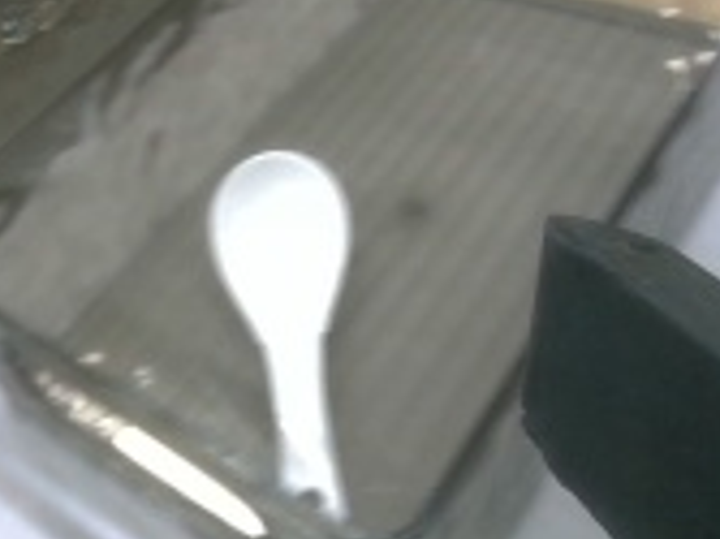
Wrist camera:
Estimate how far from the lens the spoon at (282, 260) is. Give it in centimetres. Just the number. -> 29.0
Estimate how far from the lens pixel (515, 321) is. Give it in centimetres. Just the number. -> 29.1
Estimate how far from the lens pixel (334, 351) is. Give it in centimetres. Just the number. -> 28.8
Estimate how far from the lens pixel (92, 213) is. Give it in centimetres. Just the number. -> 29.3
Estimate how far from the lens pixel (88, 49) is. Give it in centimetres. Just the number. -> 34.7
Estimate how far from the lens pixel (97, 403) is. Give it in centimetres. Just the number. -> 20.3
